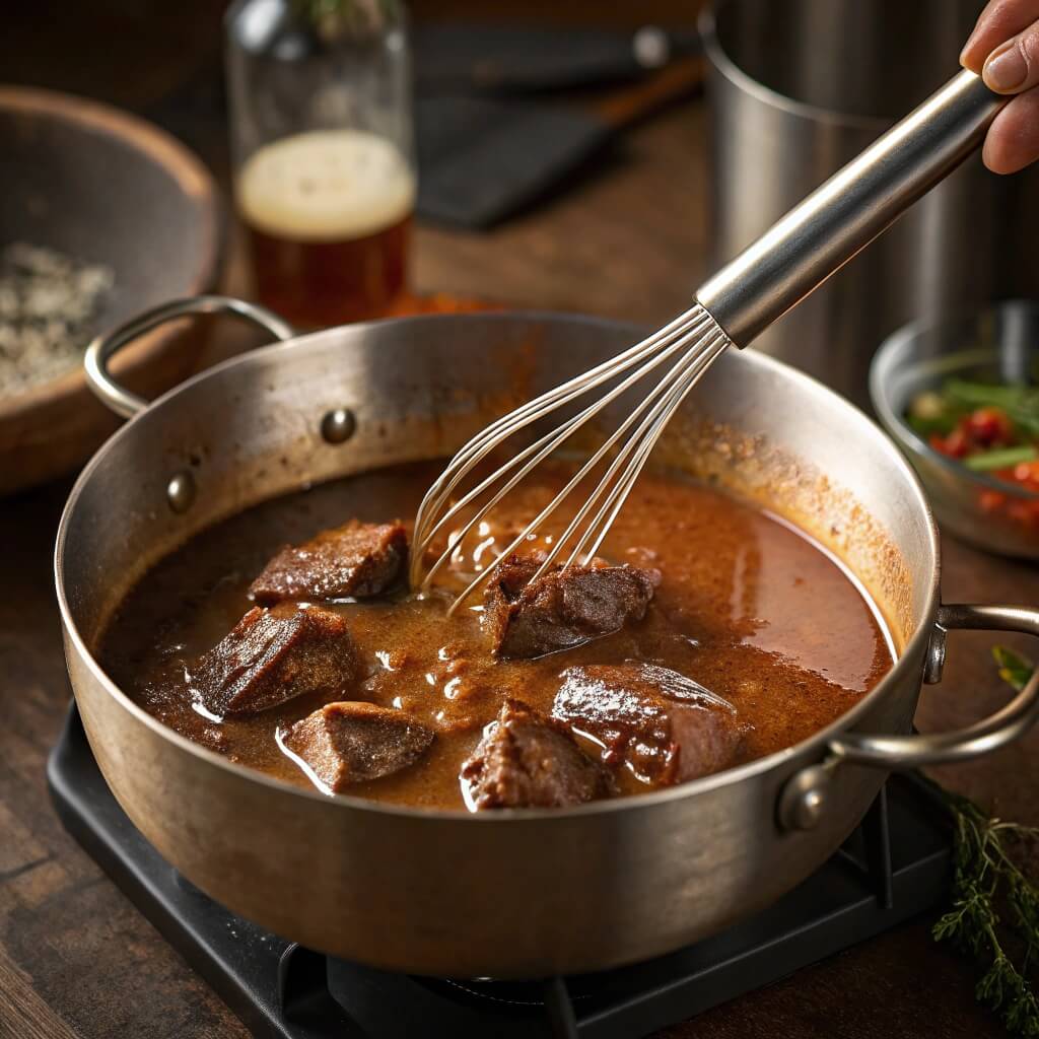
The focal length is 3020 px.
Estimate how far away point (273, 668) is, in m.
0.858
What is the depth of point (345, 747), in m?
0.829
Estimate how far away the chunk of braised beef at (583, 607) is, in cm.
87.9
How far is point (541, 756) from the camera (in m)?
0.809
